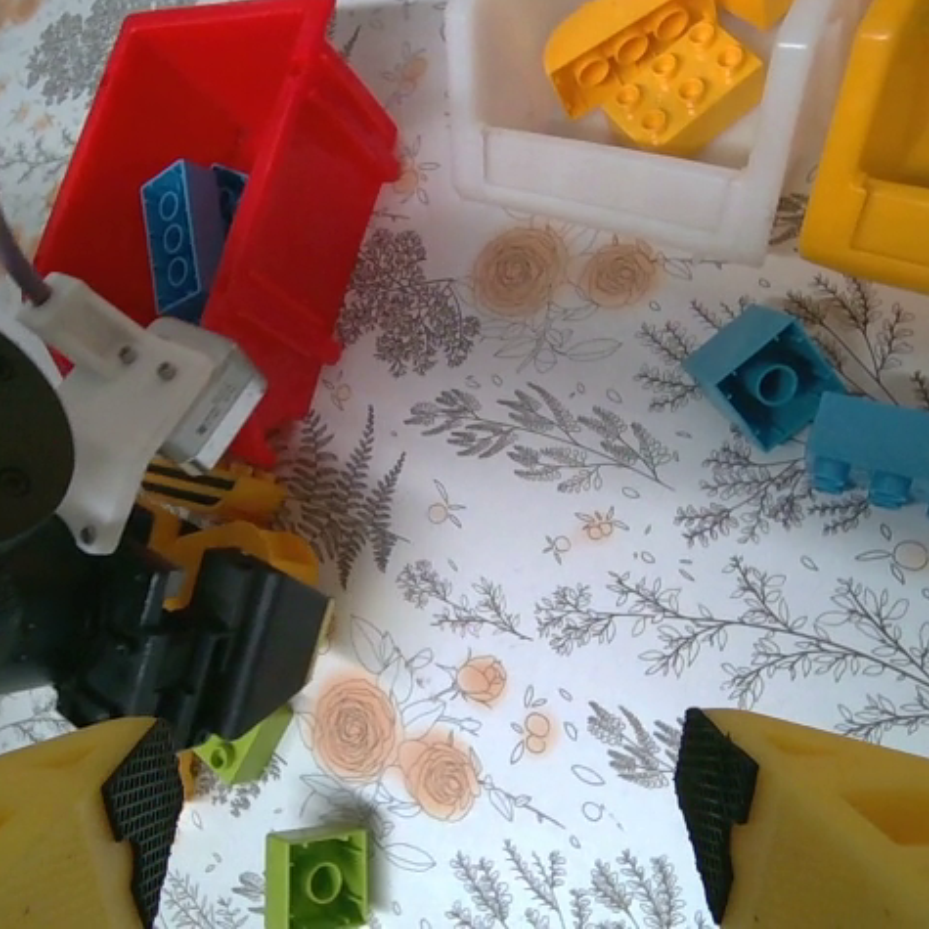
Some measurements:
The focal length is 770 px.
- Lateral shift needed to align the end effector with the green lego at (315, 865)?
- Just about 0.036 meters to the left.
- Please say distance from gripper finger tip until the blue brick at (761, 372).
- The fingertips are 0.189 meters from the blue brick at (761, 372).
- What forward distance along the gripper's axis separates the fingertips from the green lego at (315, 865)?
- That'd be 0.112 meters.
- Does the robot need to move its hand up or down, as its camera sees things, to point at the green lego at (315, 865)?
- The gripper should go down.
